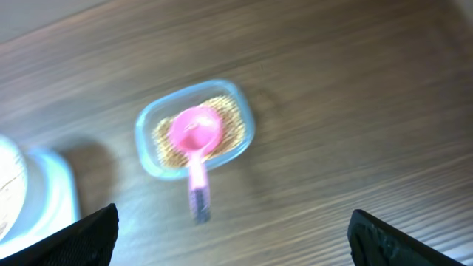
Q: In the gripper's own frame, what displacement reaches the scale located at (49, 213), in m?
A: left: 0.290 meters; down: 0.198 meters; forward: 0.212 meters
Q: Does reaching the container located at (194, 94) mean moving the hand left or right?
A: left
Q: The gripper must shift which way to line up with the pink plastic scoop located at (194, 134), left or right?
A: left
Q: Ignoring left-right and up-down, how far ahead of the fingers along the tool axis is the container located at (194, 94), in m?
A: roughly 0.275 meters
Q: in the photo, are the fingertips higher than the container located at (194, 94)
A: no
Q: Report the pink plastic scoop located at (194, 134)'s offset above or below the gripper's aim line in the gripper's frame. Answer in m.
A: down: 0.081 meters
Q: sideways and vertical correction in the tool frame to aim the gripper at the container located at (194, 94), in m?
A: left: 0.060 meters; down: 0.026 meters
